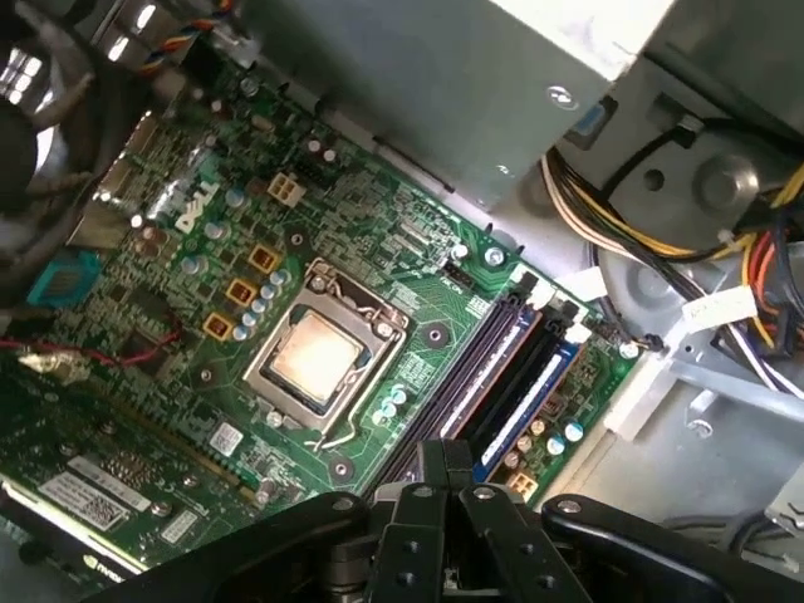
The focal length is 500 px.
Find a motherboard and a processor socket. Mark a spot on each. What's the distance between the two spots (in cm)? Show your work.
Motherboard: at (292, 319), depth ≈ 21.9 cm
Processor socket: at (339, 336), depth ≈ 21.8 cm
Offset in the image plane ≈ 2.2 cm
Depth offset = 21.9 - 21.8 = 0.1 cm
Straight-line distance = √(offset in the image plane² + depth offset²) = √(2.2² + 0.1²) = 2.2 cm
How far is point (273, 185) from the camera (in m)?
0.21
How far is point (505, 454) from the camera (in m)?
0.20
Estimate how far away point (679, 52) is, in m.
0.21
